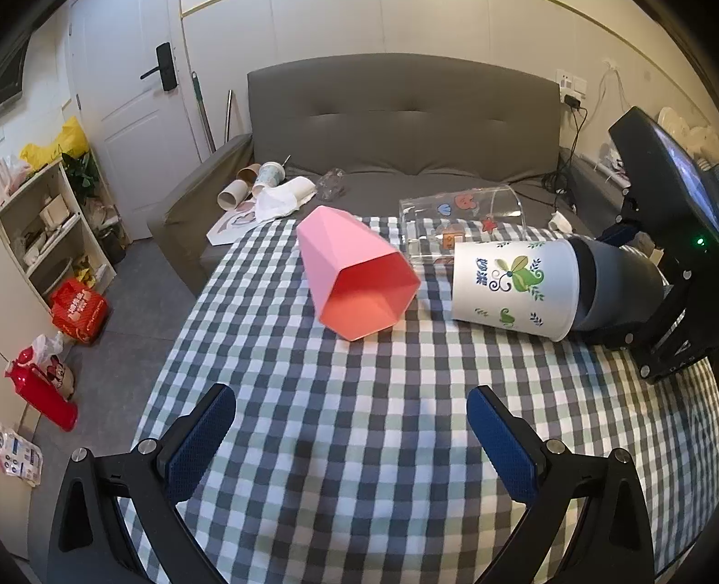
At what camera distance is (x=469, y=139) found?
2.698ft

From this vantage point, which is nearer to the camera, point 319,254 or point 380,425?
point 380,425

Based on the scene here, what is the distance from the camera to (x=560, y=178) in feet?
2.624

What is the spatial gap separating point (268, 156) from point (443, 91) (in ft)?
2.201

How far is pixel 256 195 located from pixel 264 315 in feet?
2.356

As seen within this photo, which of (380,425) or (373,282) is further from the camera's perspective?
(373,282)

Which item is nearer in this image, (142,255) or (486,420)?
(486,420)

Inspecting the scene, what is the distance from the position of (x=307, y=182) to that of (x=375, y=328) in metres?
0.723

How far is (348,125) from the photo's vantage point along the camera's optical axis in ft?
2.788

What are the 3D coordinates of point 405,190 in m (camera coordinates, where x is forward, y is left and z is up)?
(0.813, -0.141, 0.309)

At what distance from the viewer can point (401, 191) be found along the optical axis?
81.0 centimetres

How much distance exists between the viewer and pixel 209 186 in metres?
0.732

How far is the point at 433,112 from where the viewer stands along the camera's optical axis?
79.0 cm

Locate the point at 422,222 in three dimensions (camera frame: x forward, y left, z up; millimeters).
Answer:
(207, -48, 53)

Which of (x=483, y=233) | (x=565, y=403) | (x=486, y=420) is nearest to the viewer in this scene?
(x=486, y=420)

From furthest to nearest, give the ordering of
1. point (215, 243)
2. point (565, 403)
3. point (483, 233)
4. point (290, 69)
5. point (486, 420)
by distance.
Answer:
point (290, 69) → point (215, 243) → point (483, 233) → point (565, 403) → point (486, 420)

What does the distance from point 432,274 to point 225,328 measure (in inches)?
6.87

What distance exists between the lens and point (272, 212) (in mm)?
732

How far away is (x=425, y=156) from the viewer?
88.1 centimetres

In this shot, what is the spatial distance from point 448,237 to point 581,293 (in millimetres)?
110

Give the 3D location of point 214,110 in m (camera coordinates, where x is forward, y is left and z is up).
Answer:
(0.890, 0.602, 0.784)

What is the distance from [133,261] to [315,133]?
1309 millimetres

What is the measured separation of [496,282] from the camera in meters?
0.154
